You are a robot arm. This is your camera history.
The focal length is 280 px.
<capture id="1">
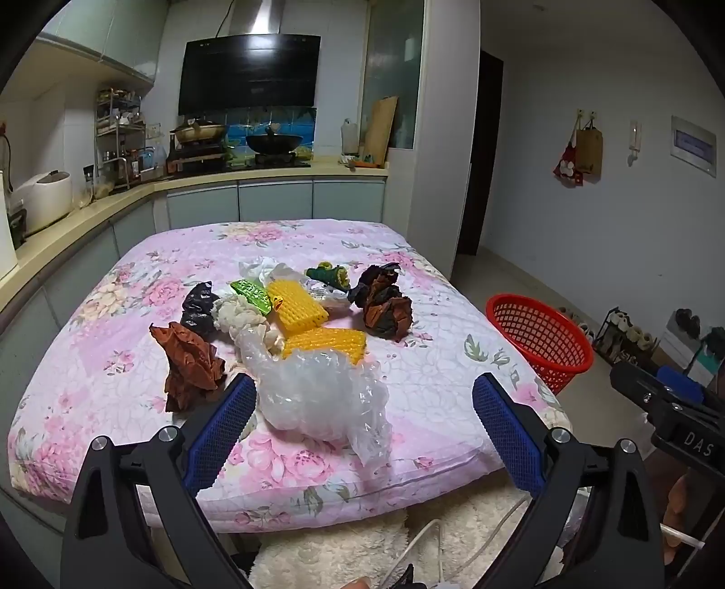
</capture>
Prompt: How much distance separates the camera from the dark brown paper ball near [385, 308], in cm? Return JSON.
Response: {"value_cm": 30.6}

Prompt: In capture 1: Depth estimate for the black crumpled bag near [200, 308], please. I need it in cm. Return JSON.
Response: {"value_cm": 27.5}

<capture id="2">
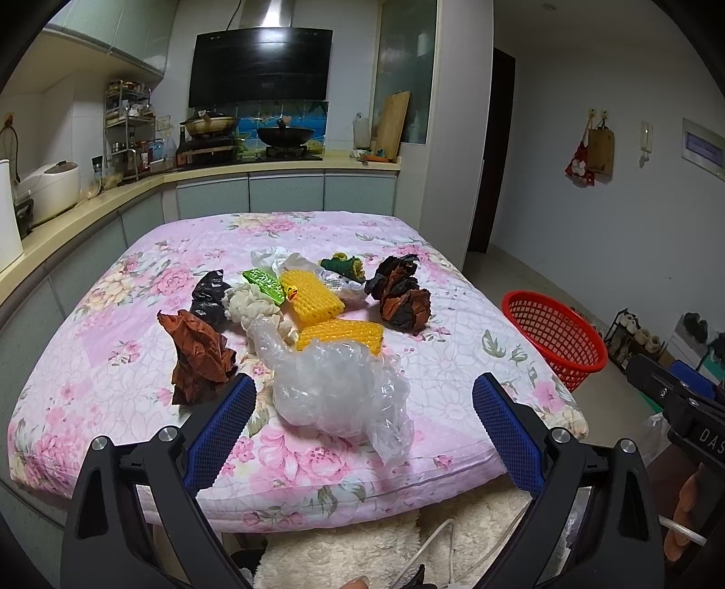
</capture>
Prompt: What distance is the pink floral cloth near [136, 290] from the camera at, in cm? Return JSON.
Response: {"value_cm": 32.7}

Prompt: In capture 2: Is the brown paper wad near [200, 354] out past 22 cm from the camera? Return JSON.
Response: {"value": false}

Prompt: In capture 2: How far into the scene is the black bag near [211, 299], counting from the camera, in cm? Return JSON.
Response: {"value_cm": 27.0}

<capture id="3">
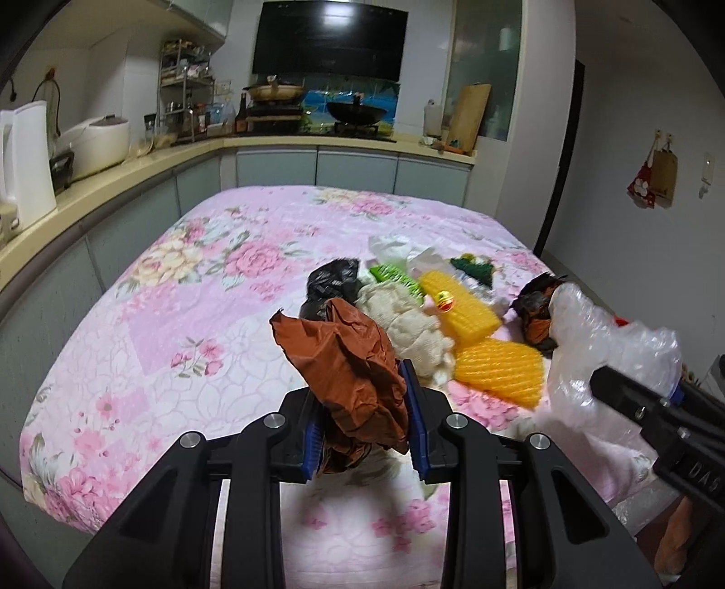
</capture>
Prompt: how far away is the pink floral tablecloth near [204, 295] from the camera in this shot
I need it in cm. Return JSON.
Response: {"value_cm": 25.9}

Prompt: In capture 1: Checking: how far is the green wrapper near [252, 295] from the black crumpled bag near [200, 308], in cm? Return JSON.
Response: {"value_cm": 6.5}

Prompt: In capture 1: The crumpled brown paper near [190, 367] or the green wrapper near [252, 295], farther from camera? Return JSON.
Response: {"value": "green wrapper"}

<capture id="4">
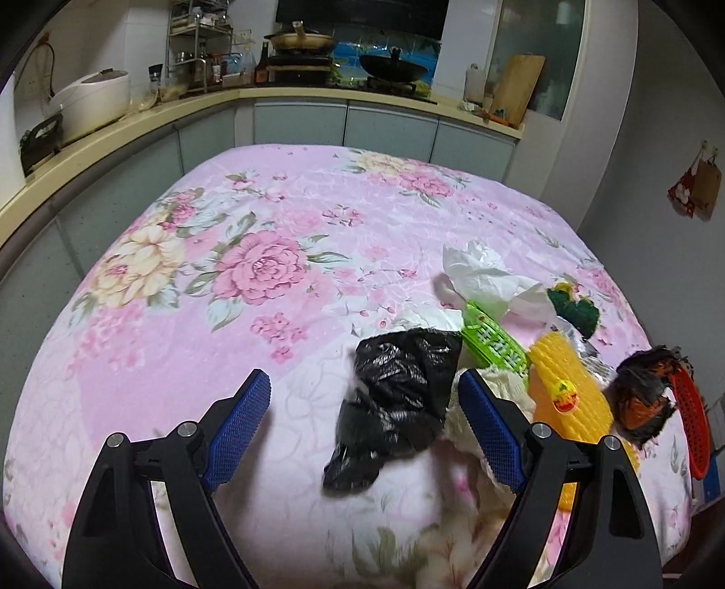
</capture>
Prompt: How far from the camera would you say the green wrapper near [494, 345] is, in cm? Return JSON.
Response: {"value_cm": 14.1}

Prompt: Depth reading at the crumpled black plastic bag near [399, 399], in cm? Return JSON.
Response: {"value_cm": 11.2}

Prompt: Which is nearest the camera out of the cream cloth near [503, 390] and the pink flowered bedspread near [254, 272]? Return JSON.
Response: {"value": "cream cloth"}

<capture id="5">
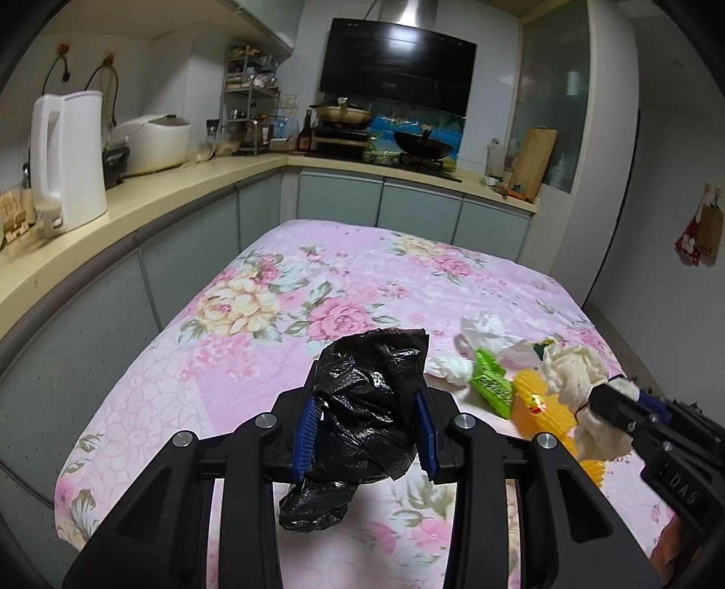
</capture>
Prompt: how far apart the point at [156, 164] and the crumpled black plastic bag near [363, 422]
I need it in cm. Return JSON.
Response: {"value_cm": 101.9}

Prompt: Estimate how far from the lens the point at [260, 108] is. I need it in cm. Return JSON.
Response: {"value_cm": 118.3}

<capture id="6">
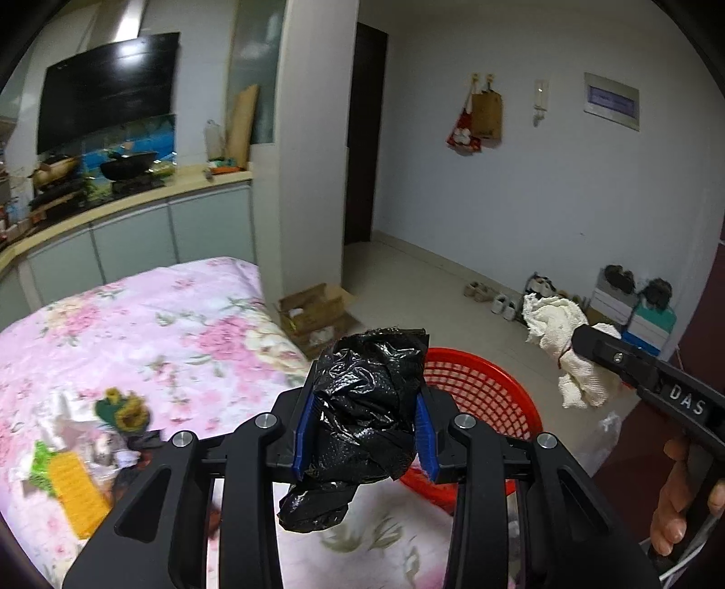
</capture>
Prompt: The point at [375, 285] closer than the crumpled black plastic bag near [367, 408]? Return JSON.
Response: {"value": false}

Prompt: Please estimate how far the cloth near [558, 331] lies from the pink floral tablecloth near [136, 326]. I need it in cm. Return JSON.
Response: {"value_cm": 46.6}

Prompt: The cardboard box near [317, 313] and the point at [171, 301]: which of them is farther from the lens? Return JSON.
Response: {"value": "cardboard box near [317, 313]"}

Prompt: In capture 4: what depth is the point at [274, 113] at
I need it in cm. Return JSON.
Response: {"value_cm": 85.5}

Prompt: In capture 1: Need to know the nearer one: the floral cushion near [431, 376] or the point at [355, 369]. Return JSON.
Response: {"value": "point at [355, 369]"}

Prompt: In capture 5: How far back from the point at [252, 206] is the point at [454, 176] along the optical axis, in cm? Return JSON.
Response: {"value_cm": 54.0}

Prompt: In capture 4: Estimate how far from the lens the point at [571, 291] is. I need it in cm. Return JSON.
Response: {"value_cm": 20.6}

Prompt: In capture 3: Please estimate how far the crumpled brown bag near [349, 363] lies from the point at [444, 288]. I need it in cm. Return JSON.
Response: {"value_cm": 17.7}

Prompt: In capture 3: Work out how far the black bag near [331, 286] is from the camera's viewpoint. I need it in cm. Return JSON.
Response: {"value_cm": 22.3}

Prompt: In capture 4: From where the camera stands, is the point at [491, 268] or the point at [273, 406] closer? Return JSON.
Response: {"value": "point at [273, 406]"}

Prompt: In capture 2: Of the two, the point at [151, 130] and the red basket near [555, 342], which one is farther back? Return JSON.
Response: {"value": "point at [151, 130]"}

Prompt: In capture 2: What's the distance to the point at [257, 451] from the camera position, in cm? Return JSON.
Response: {"value_cm": 16.9}

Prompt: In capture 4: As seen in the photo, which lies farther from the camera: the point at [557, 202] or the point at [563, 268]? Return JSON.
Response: {"value": "point at [557, 202]"}

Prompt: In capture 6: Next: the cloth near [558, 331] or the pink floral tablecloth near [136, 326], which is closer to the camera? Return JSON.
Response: {"value": "cloth"}

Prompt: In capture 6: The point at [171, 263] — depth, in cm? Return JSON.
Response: {"value_cm": 98.8}

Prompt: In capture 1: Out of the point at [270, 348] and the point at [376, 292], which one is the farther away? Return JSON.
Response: {"value": "point at [376, 292]"}

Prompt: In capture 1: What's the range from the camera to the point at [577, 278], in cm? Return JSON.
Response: {"value_cm": 165.0}

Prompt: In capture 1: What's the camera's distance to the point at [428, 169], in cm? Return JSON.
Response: {"value_cm": 112.7}

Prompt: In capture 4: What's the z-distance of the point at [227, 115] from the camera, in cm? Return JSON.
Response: {"value_cm": 76.7}

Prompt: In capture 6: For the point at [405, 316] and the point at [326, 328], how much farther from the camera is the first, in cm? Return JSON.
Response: {"value_cm": 35.3}

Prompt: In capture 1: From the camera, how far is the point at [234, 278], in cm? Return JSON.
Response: {"value_cm": 41.3}

